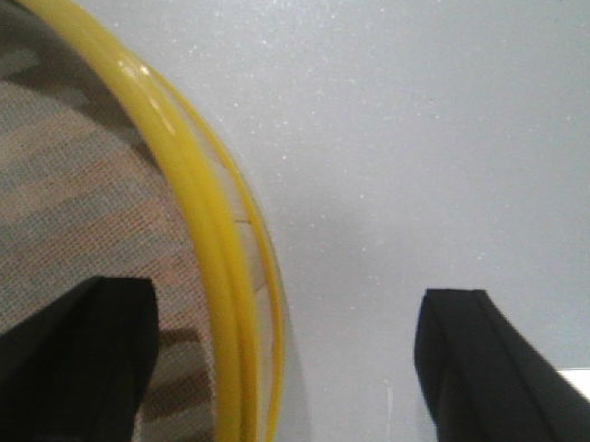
distance the point at x=381, y=231 to the point at x=582, y=163 (meters) = 0.06
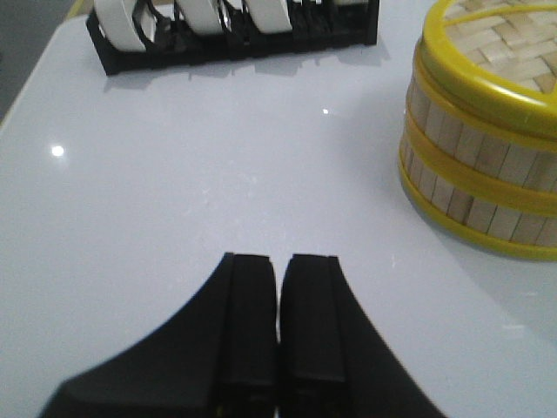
distance the point at x=28, y=285 to the point at x=208, y=140 (meters) = 0.24
